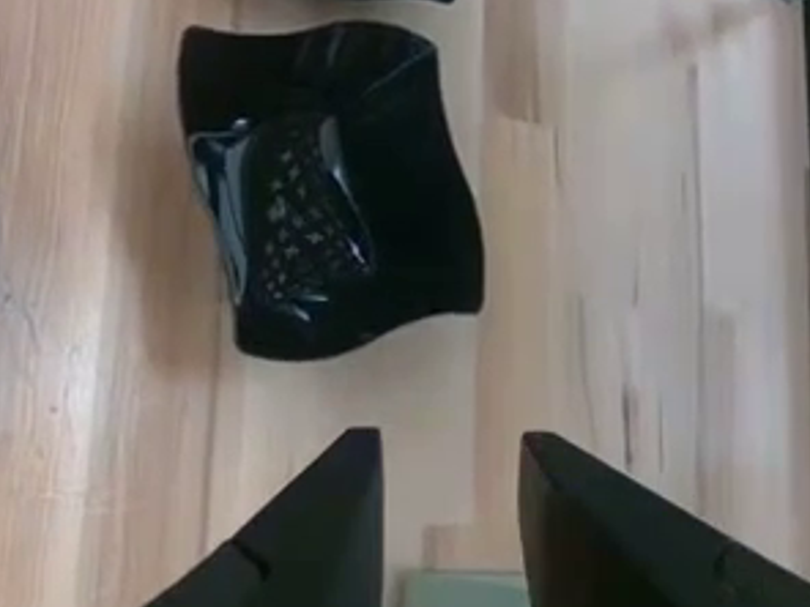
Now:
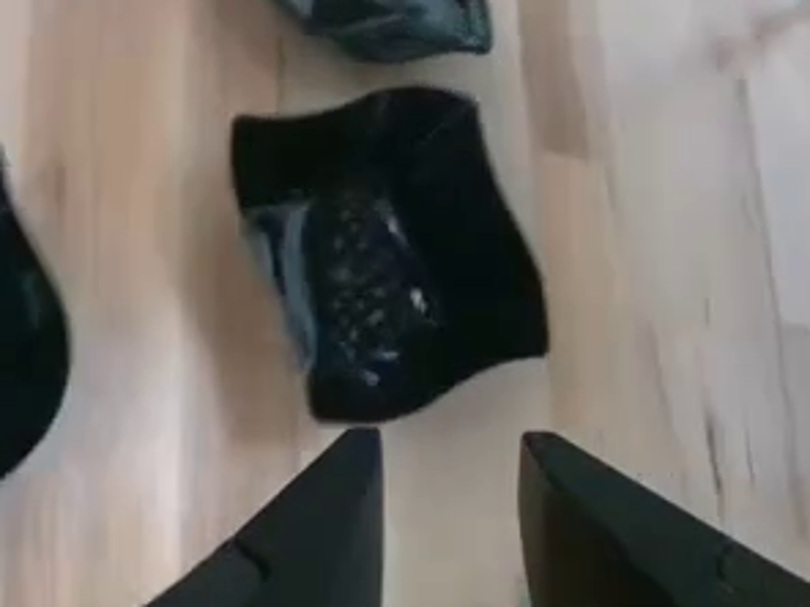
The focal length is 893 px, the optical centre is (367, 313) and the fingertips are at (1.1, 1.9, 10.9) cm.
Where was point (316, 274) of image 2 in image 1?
[252, 209]
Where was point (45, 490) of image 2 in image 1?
out of view
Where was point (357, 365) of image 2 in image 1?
[287, 302]
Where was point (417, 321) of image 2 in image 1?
[352, 266]
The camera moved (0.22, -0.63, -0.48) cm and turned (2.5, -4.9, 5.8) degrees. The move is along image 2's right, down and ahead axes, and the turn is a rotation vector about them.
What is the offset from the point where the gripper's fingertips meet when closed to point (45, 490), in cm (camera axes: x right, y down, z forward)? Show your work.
In image 1: out of view, so can't triangulate
Depth ~ 22.2 cm
Right of the camera = (x - centre x) * depth / focal length = (45 - 367) * 22.2 / 893 = -8.0 cm
Down from the camera = (y - centre y) * depth / focal length = (490 - 313) * 22.2 / 893 = 4.4 cm
Offset = (right, down, depth) - fingertips = (-8.0, 4.4, 22.2) - (1.1, 1.9, 10.9) = (-9.1, 2.5, 11.3) cm
Between the fingers? no
